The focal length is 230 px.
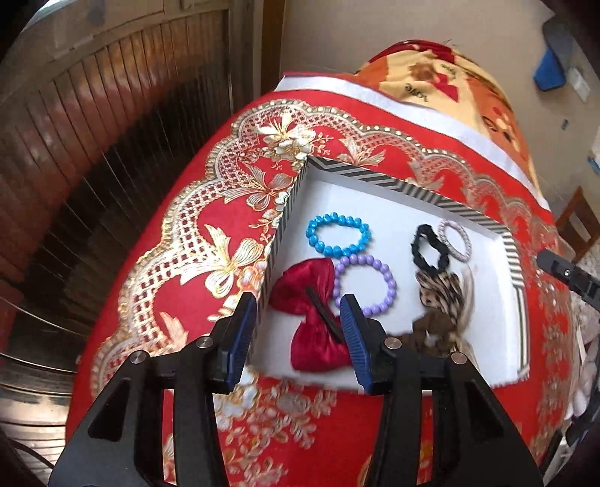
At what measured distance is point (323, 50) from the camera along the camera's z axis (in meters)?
0.513

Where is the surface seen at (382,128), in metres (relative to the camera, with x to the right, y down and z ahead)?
(0.138, -0.188, 0.321)

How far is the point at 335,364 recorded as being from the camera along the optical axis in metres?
0.165

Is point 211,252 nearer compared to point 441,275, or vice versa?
point 441,275

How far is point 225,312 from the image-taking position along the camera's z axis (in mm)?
193

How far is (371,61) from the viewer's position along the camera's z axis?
1.520ft

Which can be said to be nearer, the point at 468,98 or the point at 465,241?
the point at 465,241

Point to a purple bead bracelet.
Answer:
[366,285]

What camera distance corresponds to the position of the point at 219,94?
1.490 ft

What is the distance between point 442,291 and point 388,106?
0.326m

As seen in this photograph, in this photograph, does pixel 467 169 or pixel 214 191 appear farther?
pixel 467 169

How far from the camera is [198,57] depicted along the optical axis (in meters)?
0.316

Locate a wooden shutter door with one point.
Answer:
[94, 150]

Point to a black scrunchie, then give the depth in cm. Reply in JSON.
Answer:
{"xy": [431, 247], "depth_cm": 25.0}

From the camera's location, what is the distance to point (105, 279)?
29.0 cm

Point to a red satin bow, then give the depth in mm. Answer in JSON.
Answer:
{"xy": [311, 322], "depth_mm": 179}

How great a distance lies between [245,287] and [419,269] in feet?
0.612

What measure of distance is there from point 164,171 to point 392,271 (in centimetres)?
42.9

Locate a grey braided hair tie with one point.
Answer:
[456,239]

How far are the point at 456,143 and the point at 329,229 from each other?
1.012ft

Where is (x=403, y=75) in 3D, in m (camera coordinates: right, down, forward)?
(0.223, -0.355, 0.349)

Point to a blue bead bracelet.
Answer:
[338,240]

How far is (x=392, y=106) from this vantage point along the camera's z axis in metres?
0.332
